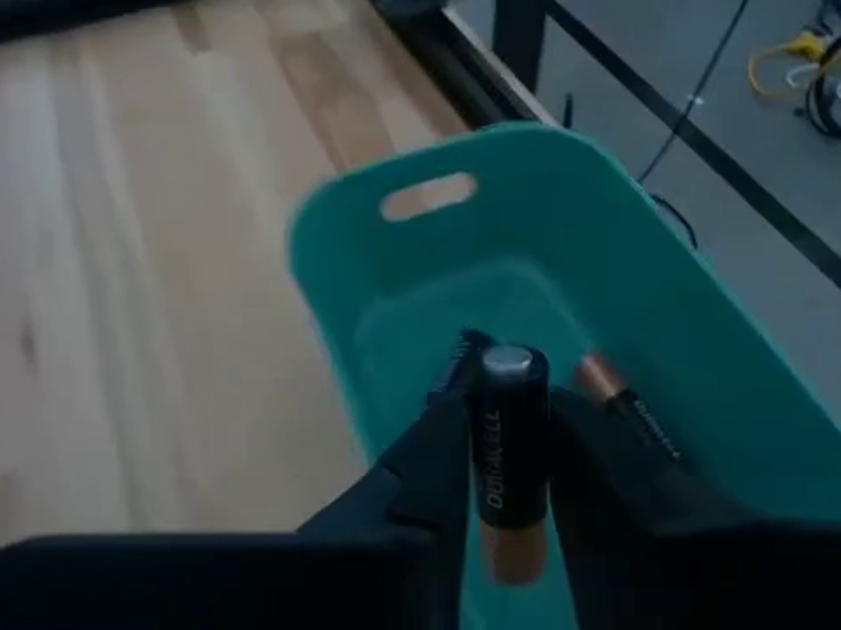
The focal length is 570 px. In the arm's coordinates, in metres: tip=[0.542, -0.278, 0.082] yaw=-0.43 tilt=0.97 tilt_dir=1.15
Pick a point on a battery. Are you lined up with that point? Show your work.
Battery: at (510, 459)
Spot straight below the gripper: (498, 414)
Error right in the picture ≈ 0.001 m
Error up in the picture ≈ -0.012 m
Picture right, in the arm's axes = (cos(yaw), sin(yaw)) = (cos(-0.43), sin(-0.43)) = (0.909, -0.417)
Picture up, in the arm's axes = (-sin(yaw), cos(yaw)) = (0.417, 0.909)
Move = error right * picture right + error up * picture up = 0.001 * (0.909, -0.417) + (-0.012) * (0.417, 0.909) = (-0.004, -0.011) m
New position = tip + move = (0.542, -0.278) + (-0.004, -0.011) = (0.538, -0.289) m
Distance to move = sqrt((-0.004)^2 + (-0.011)^2) = 0.012 m
Lined up (within 0.02 m)? 0.012 < 0.02, so yes
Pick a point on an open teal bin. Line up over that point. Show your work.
Open teal bin: at (701, 350)
Spot straight below the gripper: (498, 414)
Error right in the picture ≈ 0.060 m
Error up in the picture ≈ 0.035 m
Picture right, in the arm's axes = (cos(yaw), sin(yaw)) = (cos(-0.43), sin(-0.43)) = (0.909, -0.417)
Picture up, in the arm's axes = (-sin(yaw), cos(yaw)) = (0.417, 0.909)
Move = error right * picture right + error up * picture up = 0.060 * (0.909, -0.417) + 0.035 * (0.417, 0.909) = (0.069, 0.007) m
New position = tip + move = (0.542, -0.278) + (0.069, 0.007) = (0.611, -0.271) m
Distance to move = sqrt(0.069^2 + 0.007^2) = 0.069 m
Lined up before moving (within 0.02 m)? 0.069 >= 0.02, so no
